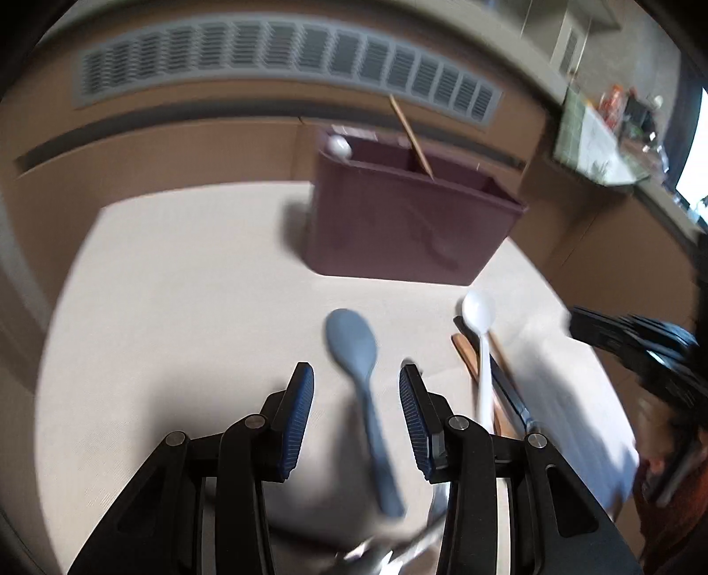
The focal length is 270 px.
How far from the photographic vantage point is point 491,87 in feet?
0.947

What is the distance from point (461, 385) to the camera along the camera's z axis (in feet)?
0.638

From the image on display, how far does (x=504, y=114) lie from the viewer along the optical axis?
13.12 inches

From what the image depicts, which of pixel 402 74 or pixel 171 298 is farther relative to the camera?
pixel 402 74

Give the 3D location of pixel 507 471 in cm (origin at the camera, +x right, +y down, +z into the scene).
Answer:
(4.8, 5.4, 6.2)

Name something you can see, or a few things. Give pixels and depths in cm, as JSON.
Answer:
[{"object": "blue spoon", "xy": [359, 381], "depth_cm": 16.9}, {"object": "wooden stick", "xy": [412, 137], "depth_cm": 21.8}, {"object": "holder", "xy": [407, 226], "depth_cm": 20.5}]

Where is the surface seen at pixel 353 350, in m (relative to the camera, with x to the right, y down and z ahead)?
(-0.001, 0.034, 0.178)

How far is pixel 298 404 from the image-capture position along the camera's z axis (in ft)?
0.300

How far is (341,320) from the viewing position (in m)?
0.193

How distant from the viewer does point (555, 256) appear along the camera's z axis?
2.464 ft

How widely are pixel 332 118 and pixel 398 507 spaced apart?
393mm

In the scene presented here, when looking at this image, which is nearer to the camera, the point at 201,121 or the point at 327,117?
the point at 201,121

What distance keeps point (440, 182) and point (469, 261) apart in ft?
0.321

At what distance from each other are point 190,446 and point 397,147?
262mm

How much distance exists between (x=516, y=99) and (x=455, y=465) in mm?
520

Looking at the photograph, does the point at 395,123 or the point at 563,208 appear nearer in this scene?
the point at 395,123

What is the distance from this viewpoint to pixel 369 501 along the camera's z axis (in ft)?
0.412

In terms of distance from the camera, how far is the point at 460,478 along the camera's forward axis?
0.179 ft
